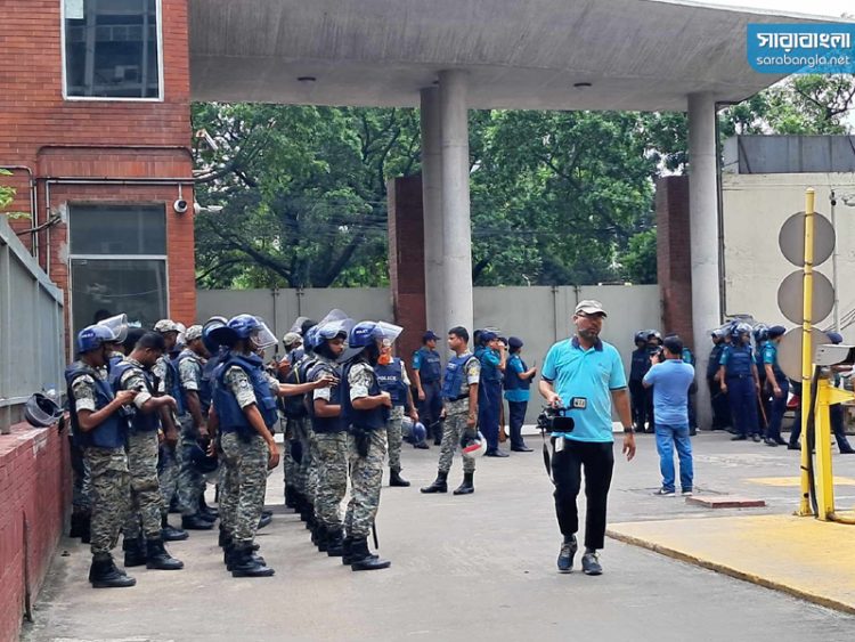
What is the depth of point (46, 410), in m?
9.83
